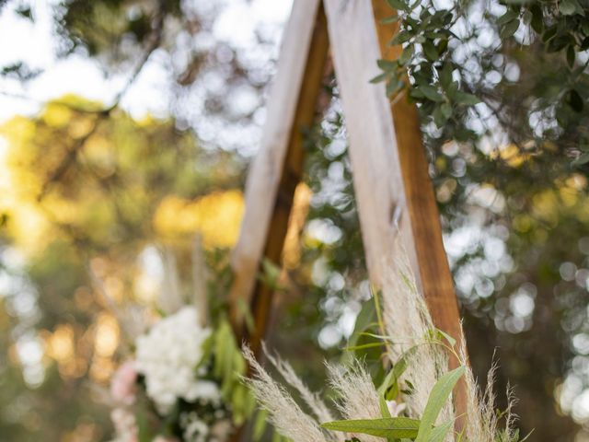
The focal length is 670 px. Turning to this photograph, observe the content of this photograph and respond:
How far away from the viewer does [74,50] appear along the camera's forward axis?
183 centimetres

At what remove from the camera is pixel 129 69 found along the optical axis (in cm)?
232

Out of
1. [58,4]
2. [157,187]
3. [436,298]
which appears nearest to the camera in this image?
[436,298]

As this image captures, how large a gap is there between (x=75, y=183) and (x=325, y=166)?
1.76m

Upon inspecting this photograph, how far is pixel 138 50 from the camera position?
2359 millimetres

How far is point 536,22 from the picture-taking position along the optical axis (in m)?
0.99

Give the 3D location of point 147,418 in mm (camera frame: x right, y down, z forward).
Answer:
(-412, 554, 1875)

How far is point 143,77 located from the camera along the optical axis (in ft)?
7.95

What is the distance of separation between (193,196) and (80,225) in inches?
106

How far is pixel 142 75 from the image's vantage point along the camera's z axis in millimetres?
2336

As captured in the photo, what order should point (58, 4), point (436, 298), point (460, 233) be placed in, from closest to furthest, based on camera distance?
point (436, 298) < point (58, 4) < point (460, 233)

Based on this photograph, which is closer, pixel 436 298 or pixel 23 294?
pixel 436 298

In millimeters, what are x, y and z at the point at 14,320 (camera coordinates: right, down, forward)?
(-2685, 957, 6398)

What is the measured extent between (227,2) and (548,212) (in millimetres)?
1546

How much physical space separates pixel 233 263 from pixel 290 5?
0.77 metres

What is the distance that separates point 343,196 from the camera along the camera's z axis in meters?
2.07

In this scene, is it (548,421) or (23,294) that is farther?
(23,294)

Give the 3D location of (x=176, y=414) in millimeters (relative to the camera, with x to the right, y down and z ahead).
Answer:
(-328, 537, 1853)

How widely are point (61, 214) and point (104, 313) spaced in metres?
1.13

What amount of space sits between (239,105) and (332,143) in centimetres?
88

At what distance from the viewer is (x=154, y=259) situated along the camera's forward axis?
2.39m

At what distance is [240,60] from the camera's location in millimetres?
2729
